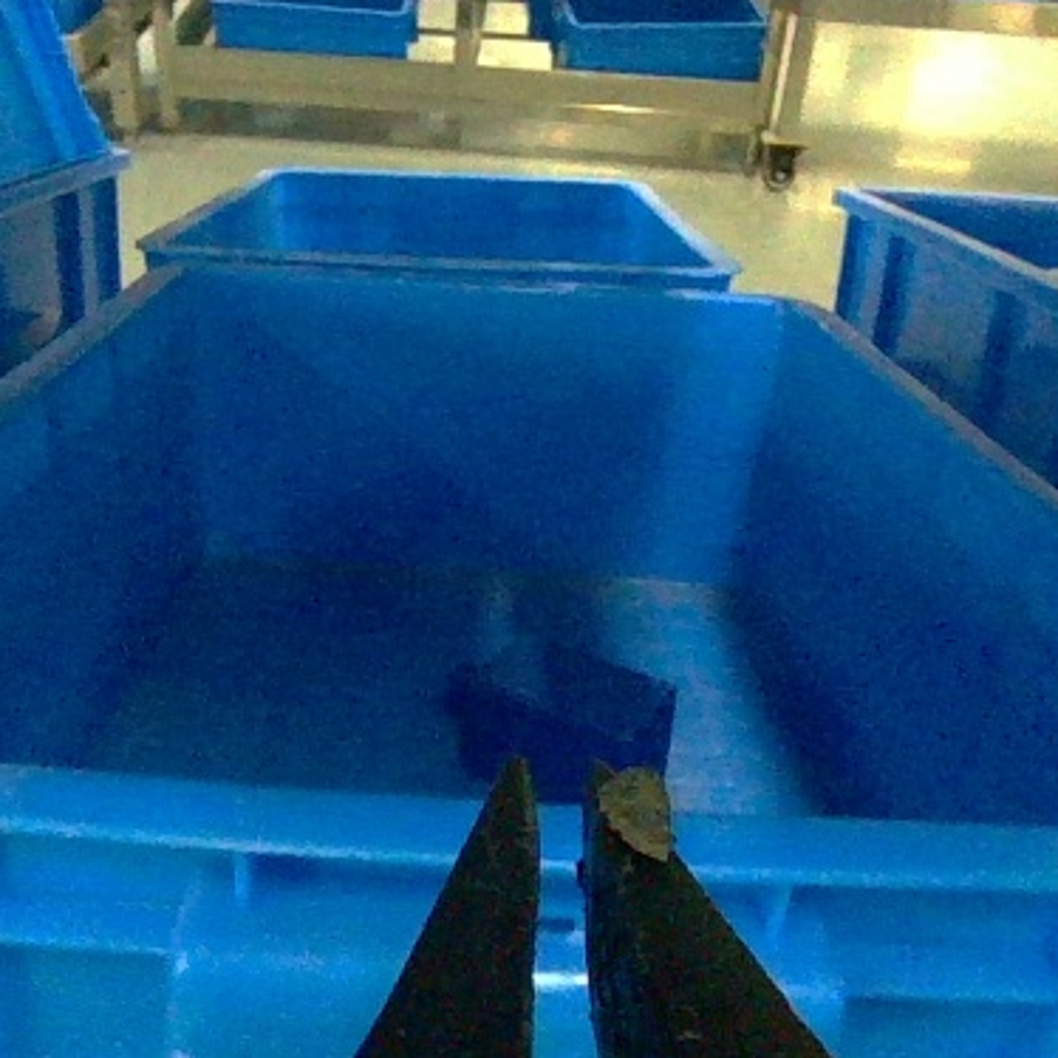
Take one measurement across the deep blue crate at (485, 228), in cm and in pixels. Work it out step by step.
Actual size ≈ 31.8 cm
Edge pixels: (186, 217), (700, 236)
Size in pixels = √((700 − 186)² + (236 − 217)²) = 514 px
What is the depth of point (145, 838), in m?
0.16
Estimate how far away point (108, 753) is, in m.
0.45
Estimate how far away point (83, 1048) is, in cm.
19.8
